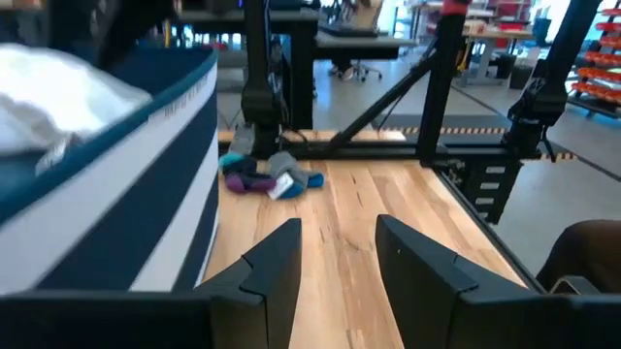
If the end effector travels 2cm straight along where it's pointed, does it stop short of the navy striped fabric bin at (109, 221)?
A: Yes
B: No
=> A
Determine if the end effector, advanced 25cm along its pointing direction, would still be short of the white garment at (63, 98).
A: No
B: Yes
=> A
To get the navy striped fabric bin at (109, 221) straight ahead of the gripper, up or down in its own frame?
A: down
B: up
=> A
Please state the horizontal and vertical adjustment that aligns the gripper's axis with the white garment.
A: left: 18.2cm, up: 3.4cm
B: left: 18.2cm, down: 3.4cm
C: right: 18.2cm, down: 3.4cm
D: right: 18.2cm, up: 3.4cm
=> A
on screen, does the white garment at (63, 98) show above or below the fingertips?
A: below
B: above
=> B
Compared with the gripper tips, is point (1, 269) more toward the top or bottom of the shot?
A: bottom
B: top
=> A
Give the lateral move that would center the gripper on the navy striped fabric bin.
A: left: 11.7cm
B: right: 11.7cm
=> A
